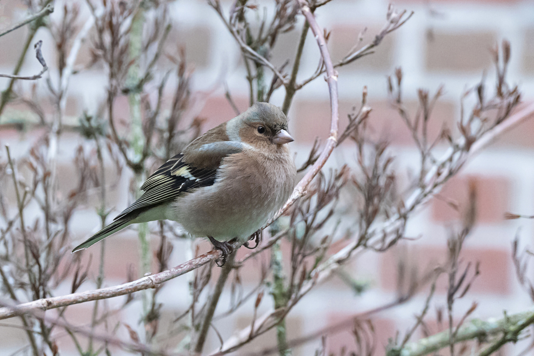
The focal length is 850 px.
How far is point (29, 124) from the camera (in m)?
0.970
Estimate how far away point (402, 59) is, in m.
1.088
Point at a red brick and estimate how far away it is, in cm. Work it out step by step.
Position in the image: (377, 120)
Opposite edges: (289, 120), (453, 120)
Size in pixels = 453 − 289 = 164 px
Real size ≈ 21.0 cm
Distance = focal length × real size / size in pixels = 850 × 21.0 / 164 = 108.8 cm
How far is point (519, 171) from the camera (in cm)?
107.2
